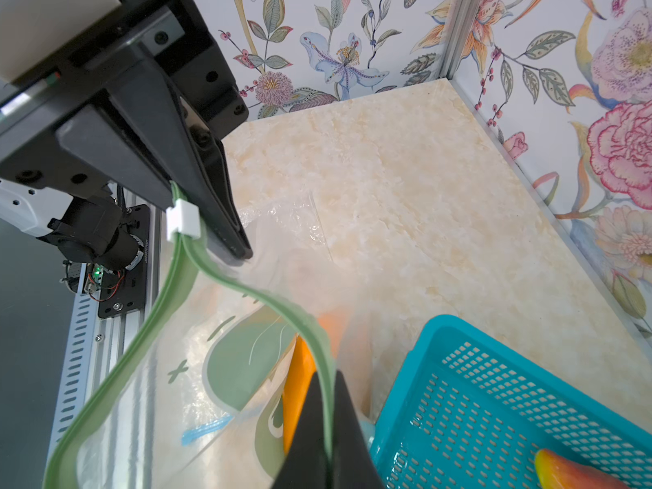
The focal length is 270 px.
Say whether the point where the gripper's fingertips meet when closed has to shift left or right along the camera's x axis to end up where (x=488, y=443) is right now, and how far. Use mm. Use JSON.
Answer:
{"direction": "right", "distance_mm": 209}

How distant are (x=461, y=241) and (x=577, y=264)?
19.2 cm

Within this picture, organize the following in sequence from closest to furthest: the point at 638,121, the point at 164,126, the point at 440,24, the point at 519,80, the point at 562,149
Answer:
the point at 164,126
the point at 638,121
the point at 562,149
the point at 519,80
the point at 440,24

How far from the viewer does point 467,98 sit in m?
0.666

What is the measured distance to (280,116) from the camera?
647mm

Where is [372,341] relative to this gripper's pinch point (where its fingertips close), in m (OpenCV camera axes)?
(0.069, 0.091, 0.327)

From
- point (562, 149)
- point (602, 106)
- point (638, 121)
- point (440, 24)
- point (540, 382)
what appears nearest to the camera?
point (540, 382)

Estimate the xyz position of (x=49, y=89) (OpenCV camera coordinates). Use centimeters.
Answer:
(-10.4, -5.4, 10.3)

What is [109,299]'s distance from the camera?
1.536 ft

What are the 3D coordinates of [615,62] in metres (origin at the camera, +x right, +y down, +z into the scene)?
(0.405, -0.235, 0.363)

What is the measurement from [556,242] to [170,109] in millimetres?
601

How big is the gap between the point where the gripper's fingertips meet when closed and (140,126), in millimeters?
118

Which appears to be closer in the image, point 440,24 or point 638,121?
point 638,121

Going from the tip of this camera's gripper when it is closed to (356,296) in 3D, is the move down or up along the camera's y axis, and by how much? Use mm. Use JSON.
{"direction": "down", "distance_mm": 32}

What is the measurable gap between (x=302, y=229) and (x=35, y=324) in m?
0.462

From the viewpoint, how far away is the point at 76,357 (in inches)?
17.30

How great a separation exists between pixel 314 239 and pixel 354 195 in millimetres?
120

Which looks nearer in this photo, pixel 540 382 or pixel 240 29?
pixel 540 382

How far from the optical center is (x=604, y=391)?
0.380 m

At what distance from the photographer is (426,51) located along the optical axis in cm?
64.3

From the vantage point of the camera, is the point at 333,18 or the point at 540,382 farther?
the point at 333,18

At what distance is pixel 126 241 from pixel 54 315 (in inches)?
6.52

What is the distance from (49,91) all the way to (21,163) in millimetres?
28

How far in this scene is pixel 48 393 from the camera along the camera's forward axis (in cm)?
42.0

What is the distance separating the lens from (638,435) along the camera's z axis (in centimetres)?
26.9

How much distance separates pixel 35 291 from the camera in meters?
0.490

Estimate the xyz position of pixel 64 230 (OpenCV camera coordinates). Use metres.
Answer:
(-0.341, -0.018, 0.364)
